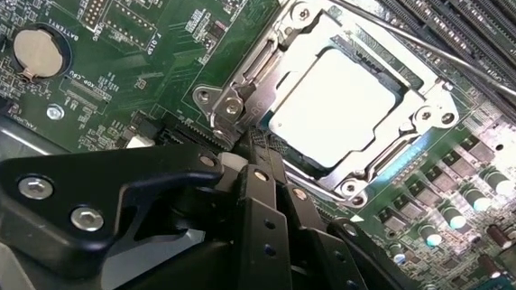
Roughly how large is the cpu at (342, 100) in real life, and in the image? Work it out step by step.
Real span ≈ 4.3 cm
Opposite edges: (303, 153), (366, 70)
Apparent span = √((366 - 303)² + (153 - 70)²) = 104 px
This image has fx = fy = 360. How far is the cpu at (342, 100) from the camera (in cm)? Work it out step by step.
Distance = focal length × real span / apparent span = 360 × 4.3 / 104 = 14.9 cm
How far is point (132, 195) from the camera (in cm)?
8.7
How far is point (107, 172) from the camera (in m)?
0.09
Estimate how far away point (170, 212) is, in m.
0.11
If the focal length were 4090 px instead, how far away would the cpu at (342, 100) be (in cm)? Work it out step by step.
Distance = focal length × real span / apparent span = 4090 × 4.3 / 104 = 169.1 cm
